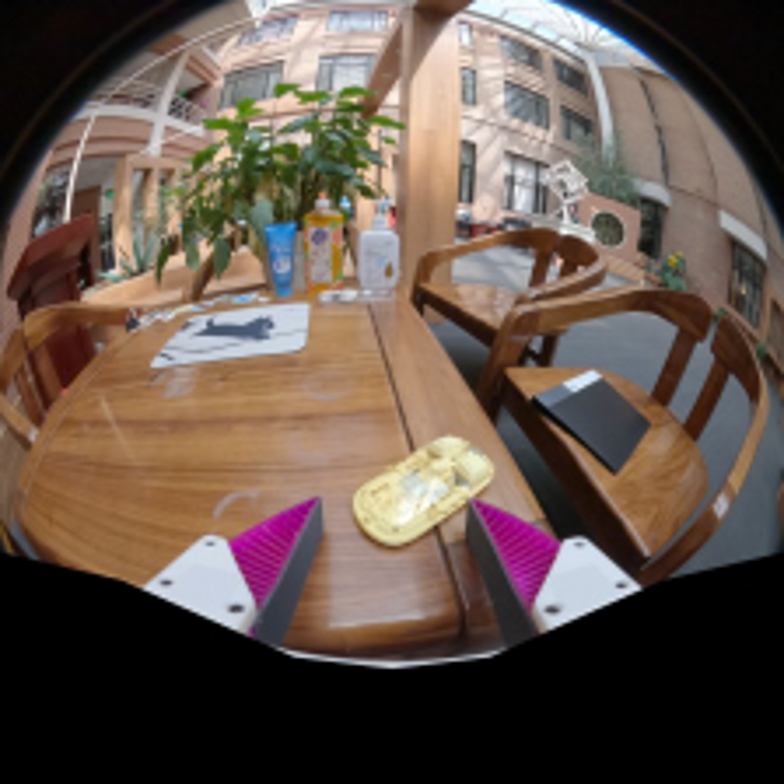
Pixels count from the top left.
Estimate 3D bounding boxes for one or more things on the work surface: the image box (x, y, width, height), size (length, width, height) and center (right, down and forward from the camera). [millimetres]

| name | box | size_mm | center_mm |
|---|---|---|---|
| yellow tray | [354, 438, 140, 108] | [100, 53, 21] | [22, 70, 210] |

